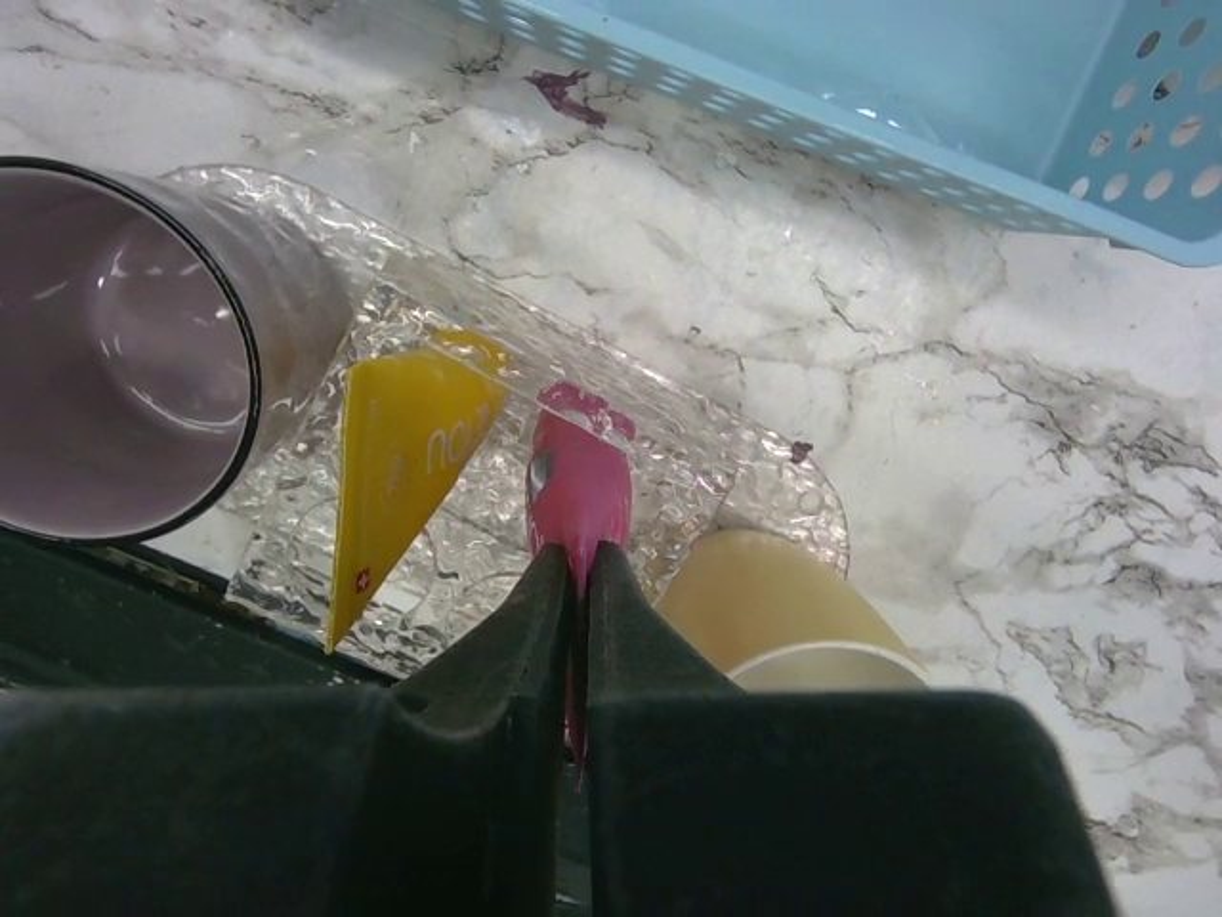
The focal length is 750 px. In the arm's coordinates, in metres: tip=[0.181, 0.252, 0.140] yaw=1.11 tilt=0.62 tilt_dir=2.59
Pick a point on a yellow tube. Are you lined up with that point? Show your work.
Yellow tube: pixel (401, 459)
Going straight down, the gripper lands at: (581, 431)
Offset right in the picture ≈ -0.035 m
Offset up in the picture ≈ 0.022 m (measured in the arm's xy plane; from this camera angle, the point appears below the landing spot)
Picture right, in the arm's axes = (cos(yaw), sin(yaw)) = (cos(1.11), sin(1.11)) = (0.445, 0.896)
Picture up, in the arm's axes = (-sin(yaw), cos(yaw)) = (-0.896, 0.445)
Move = offset right × picture right + offset up × picture up = -0.035 × (0.445, 0.896) + 0.022 × (-0.896, 0.445) = (-0.035, -0.022) m
New position = tip + move = (0.181, 0.252) + (-0.035, -0.022) = (0.146, 0.230) m
Length of the move = √((-0.035)² + (-0.022)²) = 0.041 m
Lined up (within 0.02 m)? 0.041 ≥ 0.02, so no
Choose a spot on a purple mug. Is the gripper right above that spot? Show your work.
Purple mug: pixel (134, 363)
Going straight down, the gripper lands at: (581, 431)
Offset right in the picture ≈ -0.146 m
Offset up in the picture ≈ 0.030 m
Picture right, in the arm's axes = (cos(yaw), sin(yaw)) = (cos(1.11), sin(1.11)) = (0.445, 0.896)
Picture up, in the arm's axes = (-sin(yaw), cos(yaw)) = (-0.896, 0.445)
Move = offset right × picture right + offset up × picture up = -0.146 × (0.445, 0.896) + 0.030 × (-0.896, 0.445) = (-0.092, -0.117) m
New position = tip + move = (0.181, 0.252) + (-0.092, -0.117) = (0.089, 0.135) m
Length of the move = √((-0.092)² + (-0.117)²) = 0.149 m
Lined up (within 0.02 m)? 0.149 ≥ 0.02, so no
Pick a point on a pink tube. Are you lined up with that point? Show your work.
Pink tube: pixel (579, 478)
Going straight down, the gripper lands at: (581, 431)
Offset right in the picture ≈ -0.002 m
Offset up in the picture ≈ 0.010 m (measured in the arm's xy plane; from this camera angle, the point appears below the landing spot)
Picture right, in the arm's axes = (cos(yaw), sin(yaw)) = (cos(1.11), sin(1.11)) = (0.445, 0.896)
Picture up, in the arm's axes = (-sin(yaw), cos(yaw)) = (-0.896, 0.445)
Move = offset right × picture right + offset up × picture up = -0.002 × (0.445, 0.896) + 0.010 × (-0.896, 0.445) = (-0.010, 0.003) m
New position = tip + move = (0.181, 0.252) + (-0.010, 0.003) = (0.171, 0.255) m
Length of the move = √((-0.010)² + 0.003²) = 0.010 m
Lined up (within 0.02 m)? 0.010 < 0.02, so yes
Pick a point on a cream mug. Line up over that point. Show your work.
Cream mug: pixel (783, 612)
Going straight down, the gripper lands at: (581, 431)
Offset right in the picture ≈ 0.051 m
Offset up in the picture ≈ -0.031 m
Picture right, in the arm's axes = (cos(yaw), sin(yaw)) = (cos(1.11), sin(1.11)) = (0.445, 0.896)
Picture up, in the arm's axes = (-sin(yaw), cos(yaw)) = (-0.896, 0.445)
Move = offset right × picture right + offset up × picture up = 0.051 × (0.445, 0.896) + (-0.031) × (-0.896, 0.445) = (0.050, 0.032) m
New position = tip + move = (0.181, 0.252) + (0.050, 0.032) = (0.231, 0.284) m
Length of the move = √(0.050² + 0.032²) = 0.059 m
Lined up already (within 0.02 m)? 0.059 ≥ 0.02, so no
